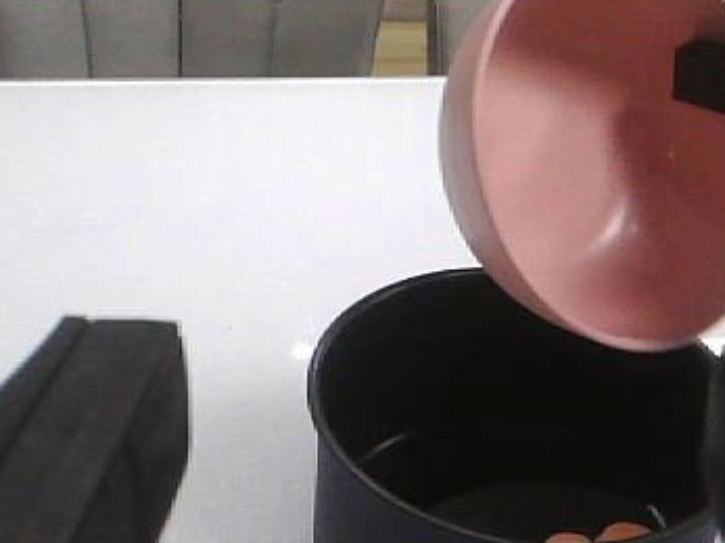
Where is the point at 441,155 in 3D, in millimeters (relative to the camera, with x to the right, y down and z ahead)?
(24, -36, 313)

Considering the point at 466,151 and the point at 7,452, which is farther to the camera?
the point at 466,151

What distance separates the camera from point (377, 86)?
0.89 metres

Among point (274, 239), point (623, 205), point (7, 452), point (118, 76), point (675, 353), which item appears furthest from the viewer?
point (118, 76)

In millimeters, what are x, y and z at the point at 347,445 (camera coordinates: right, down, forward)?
(-6, 76, 463)

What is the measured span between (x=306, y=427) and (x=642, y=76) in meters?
0.24

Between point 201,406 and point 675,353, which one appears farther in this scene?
point 201,406

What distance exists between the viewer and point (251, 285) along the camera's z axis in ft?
2.00

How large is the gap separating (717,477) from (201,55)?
4.170 feet

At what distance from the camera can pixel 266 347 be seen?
559mm

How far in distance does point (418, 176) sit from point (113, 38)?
66.8 cm

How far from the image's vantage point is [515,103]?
34.9cm

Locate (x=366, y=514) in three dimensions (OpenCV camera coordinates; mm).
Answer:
(2, 81, 358)

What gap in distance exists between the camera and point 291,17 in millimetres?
1272

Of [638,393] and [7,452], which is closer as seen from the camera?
[7,452]

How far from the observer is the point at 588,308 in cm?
33.7

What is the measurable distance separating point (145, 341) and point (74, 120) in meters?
0.73

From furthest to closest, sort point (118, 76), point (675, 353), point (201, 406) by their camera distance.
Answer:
point (118, 76) → point (201, 406) → point (675, 353)

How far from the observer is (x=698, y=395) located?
0.41 m

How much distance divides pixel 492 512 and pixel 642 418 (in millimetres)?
77

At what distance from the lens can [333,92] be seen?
86.6 centimetres

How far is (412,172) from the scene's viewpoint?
74.8 cm

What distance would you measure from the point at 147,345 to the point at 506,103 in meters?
0.26
